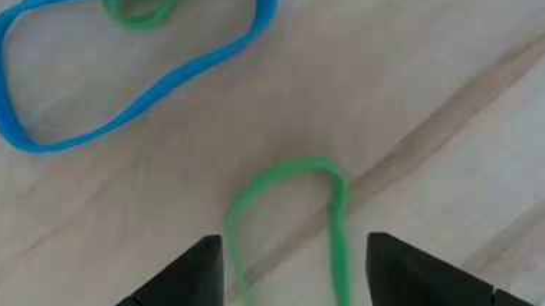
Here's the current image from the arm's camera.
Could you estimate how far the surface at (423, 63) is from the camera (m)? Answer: Its depth is about 0.125 m.
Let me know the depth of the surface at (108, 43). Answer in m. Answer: The depth is 0.109 m.
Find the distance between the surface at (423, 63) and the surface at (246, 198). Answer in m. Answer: Somewhere around 0.059 m.
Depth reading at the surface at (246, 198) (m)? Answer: About 0.125 m.
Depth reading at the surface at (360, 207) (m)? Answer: Depth: 0.134 m.
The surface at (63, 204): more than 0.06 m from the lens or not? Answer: yes
